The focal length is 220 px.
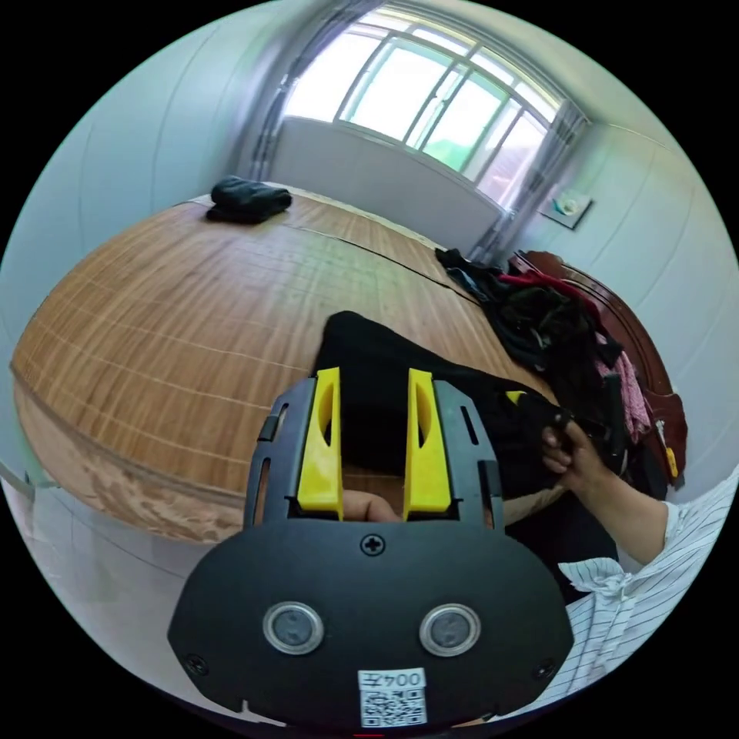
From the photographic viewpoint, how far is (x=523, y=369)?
657 millimetres

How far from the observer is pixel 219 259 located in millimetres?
375

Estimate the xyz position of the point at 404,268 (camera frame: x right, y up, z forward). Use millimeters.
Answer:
(113, 395, 734)

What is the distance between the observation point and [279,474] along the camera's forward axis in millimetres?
67

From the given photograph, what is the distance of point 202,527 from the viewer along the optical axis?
0.432 feet

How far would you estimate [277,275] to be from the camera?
413 mm

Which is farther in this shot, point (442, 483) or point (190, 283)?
point (190, 283)

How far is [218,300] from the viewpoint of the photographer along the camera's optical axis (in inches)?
12.04

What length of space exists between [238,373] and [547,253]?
99.81 inches

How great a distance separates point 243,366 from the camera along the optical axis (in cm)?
25.8

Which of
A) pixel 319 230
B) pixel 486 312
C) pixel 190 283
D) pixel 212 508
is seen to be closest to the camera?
pixel 212 508

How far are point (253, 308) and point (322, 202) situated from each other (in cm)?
118.1

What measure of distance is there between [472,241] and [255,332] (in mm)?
2665

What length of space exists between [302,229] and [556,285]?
1108mm

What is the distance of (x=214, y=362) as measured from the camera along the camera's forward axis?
24.1 cm

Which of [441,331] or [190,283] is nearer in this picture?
[190,283]

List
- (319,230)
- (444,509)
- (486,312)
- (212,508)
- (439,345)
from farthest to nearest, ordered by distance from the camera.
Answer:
(486,312) → (319,230) → (439,345) → (212,508) → (444,509)

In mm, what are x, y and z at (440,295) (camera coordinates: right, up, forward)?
(234, 280, 707)

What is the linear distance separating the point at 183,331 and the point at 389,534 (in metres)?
0.360

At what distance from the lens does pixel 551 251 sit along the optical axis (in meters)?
1.518

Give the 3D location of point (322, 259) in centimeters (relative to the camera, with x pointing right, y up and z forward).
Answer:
(-13.7, 31.6, 53.1)

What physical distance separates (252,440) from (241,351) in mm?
132

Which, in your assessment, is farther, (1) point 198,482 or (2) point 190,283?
(2) point 190,283
